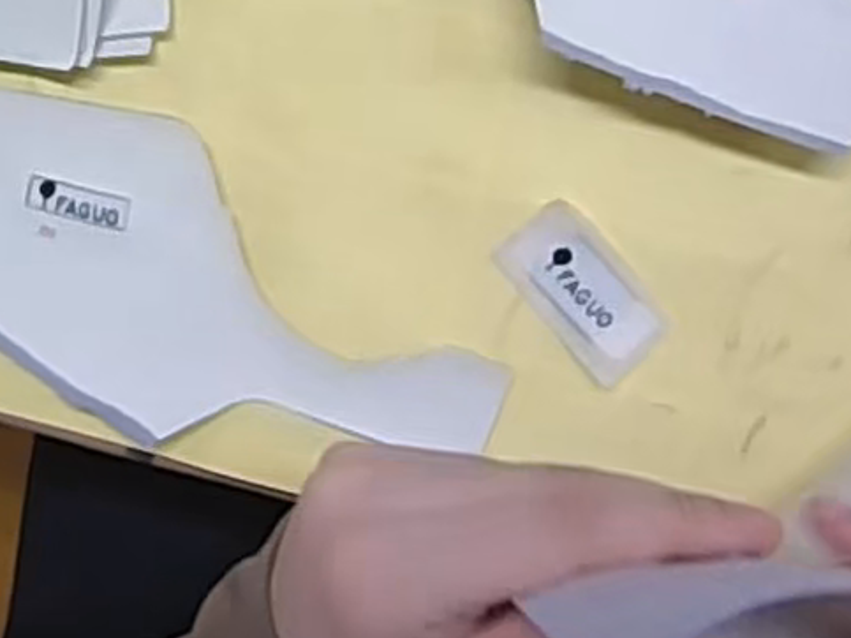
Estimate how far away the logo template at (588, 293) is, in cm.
37.9
